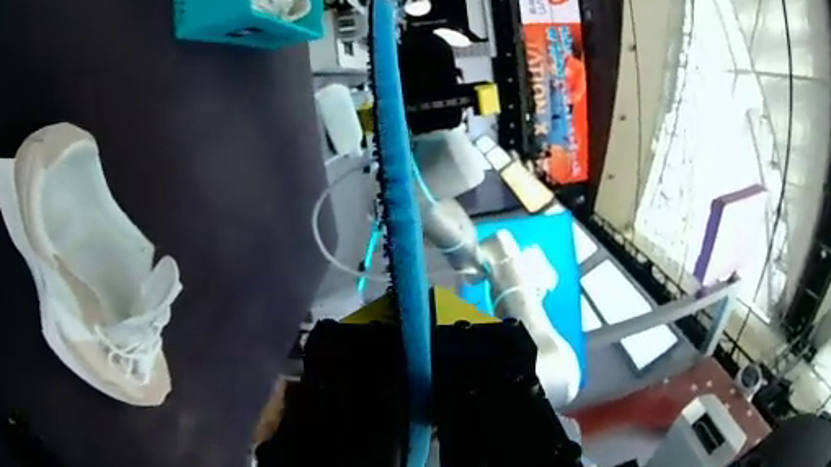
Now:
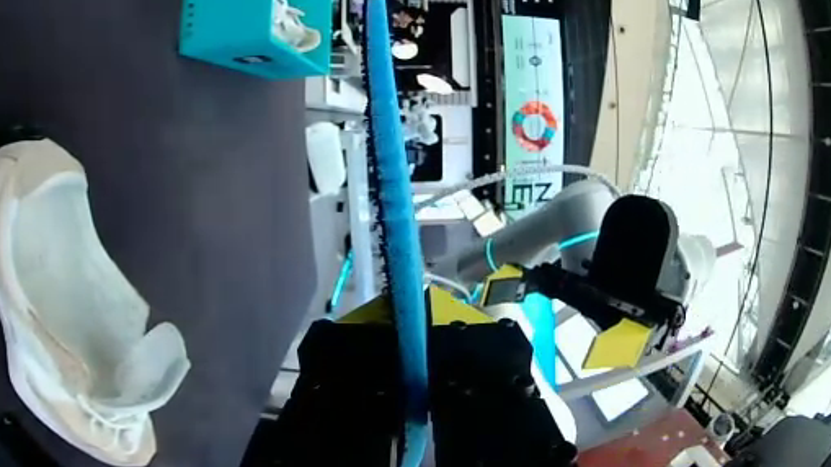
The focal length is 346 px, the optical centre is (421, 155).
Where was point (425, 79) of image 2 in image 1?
[442, 33]
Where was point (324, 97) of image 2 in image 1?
[337, 60]
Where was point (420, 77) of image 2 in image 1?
[436, 32]
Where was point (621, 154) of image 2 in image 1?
[643, 97]
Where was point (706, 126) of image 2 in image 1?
[728, 68]
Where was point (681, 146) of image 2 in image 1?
[704, 87]
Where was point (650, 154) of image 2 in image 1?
[674, 96]
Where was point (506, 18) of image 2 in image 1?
out of view
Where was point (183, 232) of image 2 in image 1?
[196, 197]
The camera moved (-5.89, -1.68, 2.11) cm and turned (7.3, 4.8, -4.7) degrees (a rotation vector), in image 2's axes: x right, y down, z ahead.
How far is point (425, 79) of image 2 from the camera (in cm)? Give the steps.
Match in image 1: (442, 33)
Lens distortion: small
Without the rotation = (442, 33) rotated by (-7.3, -4.8, 4.7) degrees = (421, 82)
Parallax in x = 421 - 425 = -4 px, too small to triangulate
Estimated depth: about 690.0 cm
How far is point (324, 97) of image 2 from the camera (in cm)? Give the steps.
Match in image 1: (337, 60)
Lens distortion: small
Without the rotation = (337, 60) rotated by (-7.3, -4.8, 4.7) degrees = (315, 97)
Parallax in x = 315 - 324 = -9 px, too small to triangulate
Estimated depth: about 252.6 cm
